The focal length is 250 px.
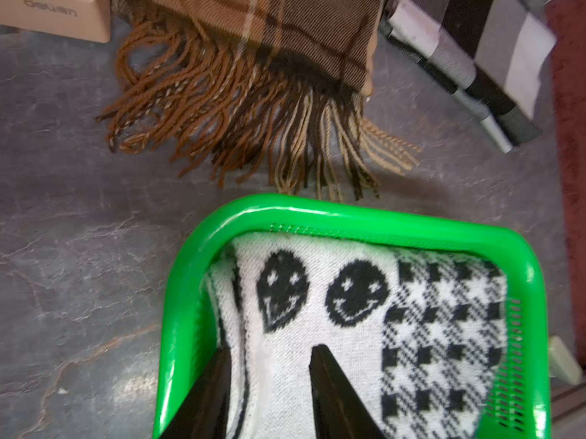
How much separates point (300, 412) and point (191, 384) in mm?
110

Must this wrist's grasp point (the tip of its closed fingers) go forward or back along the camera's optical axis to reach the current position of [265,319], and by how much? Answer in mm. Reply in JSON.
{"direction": "forward", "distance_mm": 82}

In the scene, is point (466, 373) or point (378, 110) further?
point (378, 110)

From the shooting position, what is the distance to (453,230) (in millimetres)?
236

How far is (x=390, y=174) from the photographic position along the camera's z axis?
0.343m

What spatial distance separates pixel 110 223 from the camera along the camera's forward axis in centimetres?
20.1

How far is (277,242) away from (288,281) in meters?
0.030

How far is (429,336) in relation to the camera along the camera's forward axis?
0.839 feet

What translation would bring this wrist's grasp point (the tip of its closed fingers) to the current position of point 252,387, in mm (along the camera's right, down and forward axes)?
(-19, 54, 66)

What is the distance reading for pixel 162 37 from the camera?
0.708ft

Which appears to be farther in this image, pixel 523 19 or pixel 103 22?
pixel 523 19

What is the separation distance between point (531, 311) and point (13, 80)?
52.6cm

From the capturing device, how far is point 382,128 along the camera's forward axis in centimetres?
34.4

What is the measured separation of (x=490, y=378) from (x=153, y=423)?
33.2 cm

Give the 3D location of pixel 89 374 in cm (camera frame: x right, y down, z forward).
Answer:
(-16.8, 12.0, 18.8)

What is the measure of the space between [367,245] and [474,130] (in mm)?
338

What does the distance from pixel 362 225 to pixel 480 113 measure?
0.367 meters

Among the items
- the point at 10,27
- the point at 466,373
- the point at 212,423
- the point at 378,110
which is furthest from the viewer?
the point at 378,110

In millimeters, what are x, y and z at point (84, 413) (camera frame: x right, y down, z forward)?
(-170, 148, 185)

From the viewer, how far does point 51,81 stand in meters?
0.188

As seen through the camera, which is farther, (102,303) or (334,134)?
(334,134)

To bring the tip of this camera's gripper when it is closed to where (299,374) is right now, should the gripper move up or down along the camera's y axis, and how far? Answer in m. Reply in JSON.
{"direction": "down", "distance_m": 0.070}

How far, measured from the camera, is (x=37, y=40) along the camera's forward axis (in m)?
0.185

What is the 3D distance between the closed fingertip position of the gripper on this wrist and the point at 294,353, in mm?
117

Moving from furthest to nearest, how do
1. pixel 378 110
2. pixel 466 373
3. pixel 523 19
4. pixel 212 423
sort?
pixel 523 19, pixel 378 110, pixel 466 373, pixel 212 423

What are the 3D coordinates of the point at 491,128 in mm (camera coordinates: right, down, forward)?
(322, -139, 432)

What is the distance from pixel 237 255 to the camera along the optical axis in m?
0.165
